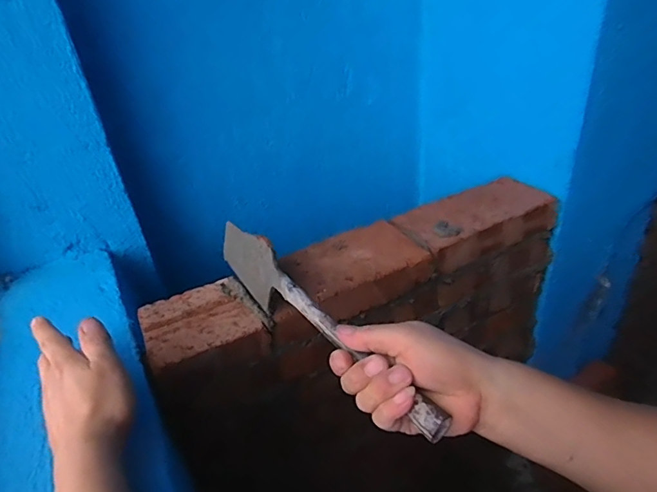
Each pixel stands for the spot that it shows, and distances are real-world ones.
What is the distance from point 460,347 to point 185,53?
57.3 centimetres

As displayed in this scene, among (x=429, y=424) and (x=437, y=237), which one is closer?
(x=429, y=424)

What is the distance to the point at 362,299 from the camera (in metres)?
0.575

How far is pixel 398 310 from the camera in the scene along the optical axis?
0.611 meters

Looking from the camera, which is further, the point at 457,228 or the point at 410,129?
the point at 410,129

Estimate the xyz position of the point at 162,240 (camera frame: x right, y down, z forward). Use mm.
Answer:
(-269, -9, 775)

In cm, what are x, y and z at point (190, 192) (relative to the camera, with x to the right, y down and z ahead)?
(-22.4, -8.7, 78.1)

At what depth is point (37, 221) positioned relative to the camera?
24.69 inches

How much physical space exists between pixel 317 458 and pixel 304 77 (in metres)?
0.750

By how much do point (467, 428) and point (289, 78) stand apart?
0.609 metres

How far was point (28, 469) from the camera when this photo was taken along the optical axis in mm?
400

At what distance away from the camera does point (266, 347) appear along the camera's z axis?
52.5 centimetres

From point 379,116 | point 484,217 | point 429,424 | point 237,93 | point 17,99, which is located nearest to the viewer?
point 429,424

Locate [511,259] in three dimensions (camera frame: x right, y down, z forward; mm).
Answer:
(259, 19, 677)

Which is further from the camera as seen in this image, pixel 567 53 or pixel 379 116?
pixel 379 116

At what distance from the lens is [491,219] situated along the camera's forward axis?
2.143 ft

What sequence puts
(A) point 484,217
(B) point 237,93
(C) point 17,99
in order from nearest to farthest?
(C) point 17,99 → (A) point 484,217 → (B) point 237,93

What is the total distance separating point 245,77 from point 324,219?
0.285 m

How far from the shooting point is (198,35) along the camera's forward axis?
688 mm

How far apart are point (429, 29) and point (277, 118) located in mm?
295

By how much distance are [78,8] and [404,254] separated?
0.511 meters

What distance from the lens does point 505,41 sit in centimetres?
74.8

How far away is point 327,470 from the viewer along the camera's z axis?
990 mm
